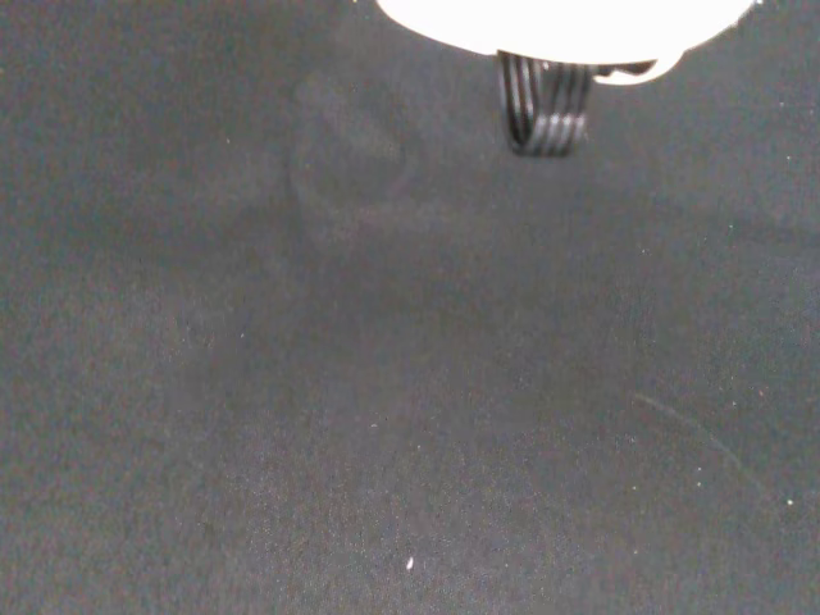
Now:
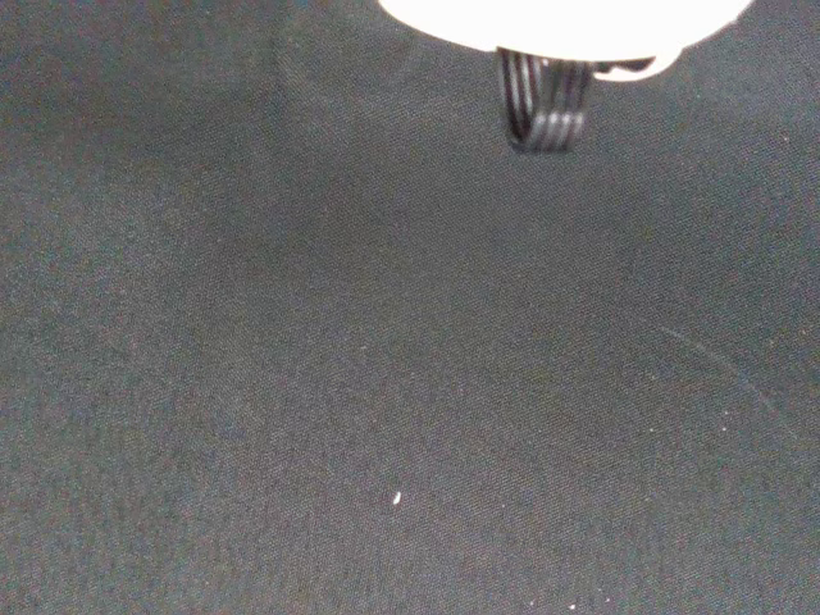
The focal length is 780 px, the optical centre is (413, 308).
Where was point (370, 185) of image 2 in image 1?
[374, 281]
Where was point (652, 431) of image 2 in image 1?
[635, 489]
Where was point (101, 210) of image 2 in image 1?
[138, 315]
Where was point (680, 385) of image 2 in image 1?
[657, 446]
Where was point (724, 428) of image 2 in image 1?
[699, 483]
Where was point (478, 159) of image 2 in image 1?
[467, 255]
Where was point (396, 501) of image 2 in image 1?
[409, 566]
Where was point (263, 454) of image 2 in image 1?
[286, 528]
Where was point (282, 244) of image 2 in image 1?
[298, 336]
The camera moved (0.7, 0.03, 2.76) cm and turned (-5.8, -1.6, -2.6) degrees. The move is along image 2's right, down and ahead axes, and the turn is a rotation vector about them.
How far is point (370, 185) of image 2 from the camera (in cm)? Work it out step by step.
Match in image 1: (374, 281)
Lens distortion: small
With the camera's turn undone = (374, 281) rotated by (5.8, 1.6, 2.6) degrees = (399, 200)
Shift in x = 399 - 370 = 29 px
Pixels from centre = 399 - 413 = -14 px
Depth = (focal length * move right - pixels from centre * move ahead) / shift = (780 * 0.7 - (-14) * 2.76) / 29 = (546 - (-38.64)) / 29 = 584.64 / 29 = 20.2 cm
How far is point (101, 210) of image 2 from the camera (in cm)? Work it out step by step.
Match in image 1: (138, 315)
Lens distortion: small
With the camera's turn undone = (138, 315) rotated by (5.8, 1.6, 2.6) degrees = (163, 224)
Shift in x = 163 - 101 = 62 px
Pixels from centre = 163 - 413 = -250 px
Depth = (focal length * move right - pixels from centre * move ahead) / shift = (780 * 0.7 - (-250) * 2.76) / 62 = (546 - (-690)) / 62 = 1236 / 62 = 19.9 cm
